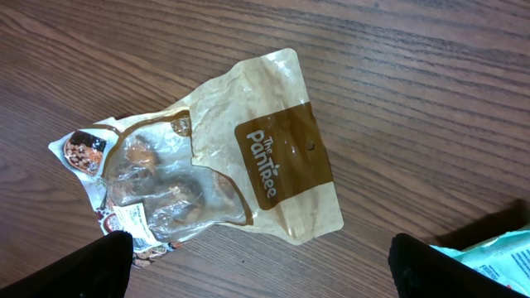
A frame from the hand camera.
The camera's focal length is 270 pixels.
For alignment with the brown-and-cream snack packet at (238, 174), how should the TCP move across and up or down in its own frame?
1.9 cm to the left, then 3.3 cm down

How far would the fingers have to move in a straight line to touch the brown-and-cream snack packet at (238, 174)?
11.3 cm

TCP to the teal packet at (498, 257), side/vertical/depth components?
16.3 cm to the right, then 7.5 cm down, then 6.6 cm forward

